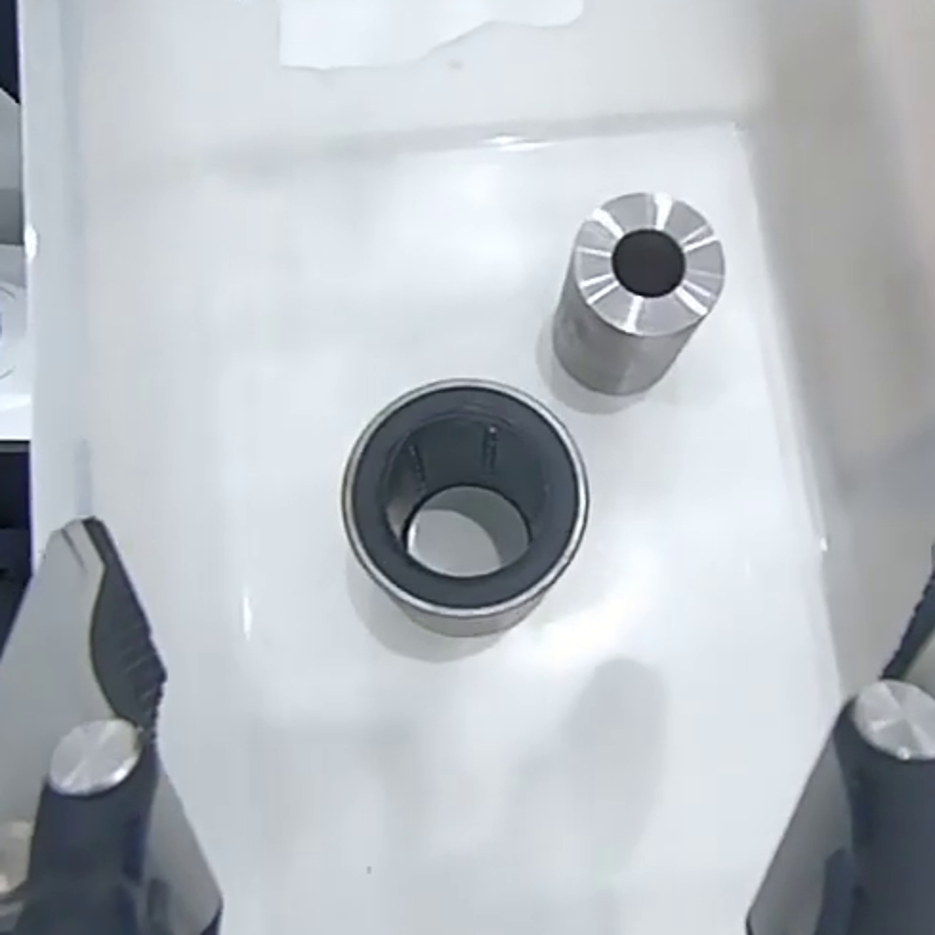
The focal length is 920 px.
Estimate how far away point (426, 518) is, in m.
0.259
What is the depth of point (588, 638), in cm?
25.7
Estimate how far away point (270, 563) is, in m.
0.254
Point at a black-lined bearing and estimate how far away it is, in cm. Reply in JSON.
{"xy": [451, 443], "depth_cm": 21.6}
